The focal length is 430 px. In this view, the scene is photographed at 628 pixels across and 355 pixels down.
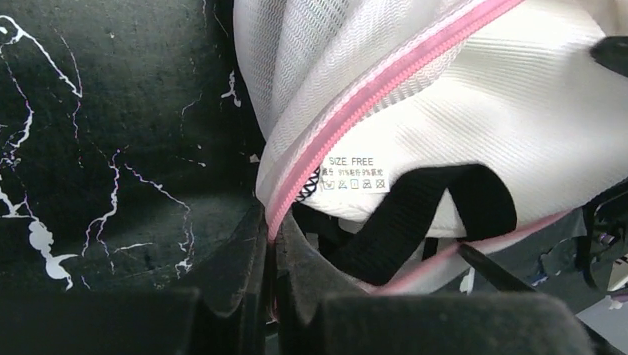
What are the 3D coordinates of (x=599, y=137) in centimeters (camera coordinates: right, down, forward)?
(10.9, -1.6, 17.4)

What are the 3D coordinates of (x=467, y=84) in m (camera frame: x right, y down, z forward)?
(0.058, -0.036, 0.169)

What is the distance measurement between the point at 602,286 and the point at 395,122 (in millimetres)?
366

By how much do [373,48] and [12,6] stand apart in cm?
12.6

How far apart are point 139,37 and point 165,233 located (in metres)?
0.087

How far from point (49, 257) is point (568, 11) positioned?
22.6 cm

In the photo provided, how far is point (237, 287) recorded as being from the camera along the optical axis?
0.262ft

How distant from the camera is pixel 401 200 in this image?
0.509 ft

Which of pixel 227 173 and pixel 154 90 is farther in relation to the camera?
pixel 227 173

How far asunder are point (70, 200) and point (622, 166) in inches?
8.65

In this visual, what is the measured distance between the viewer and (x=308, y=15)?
0.133 m

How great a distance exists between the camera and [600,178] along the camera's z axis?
176 mm

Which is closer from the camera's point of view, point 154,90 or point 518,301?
point 518,301

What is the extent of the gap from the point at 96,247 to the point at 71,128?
0.175ft

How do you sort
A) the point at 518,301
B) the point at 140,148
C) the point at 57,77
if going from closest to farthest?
the point at 518,301 < the point at 57,77 < the point at 140,148

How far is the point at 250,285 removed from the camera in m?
0.082

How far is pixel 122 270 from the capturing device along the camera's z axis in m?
0.190

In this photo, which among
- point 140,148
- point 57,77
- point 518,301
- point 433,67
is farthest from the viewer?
point 140,148

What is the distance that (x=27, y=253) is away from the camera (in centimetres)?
16.7

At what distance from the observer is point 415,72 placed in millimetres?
116

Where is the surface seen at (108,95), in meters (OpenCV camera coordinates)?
(-0.082, -0.033, 0.165)

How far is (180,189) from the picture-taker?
192mm

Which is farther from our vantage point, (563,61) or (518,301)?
(563,61)
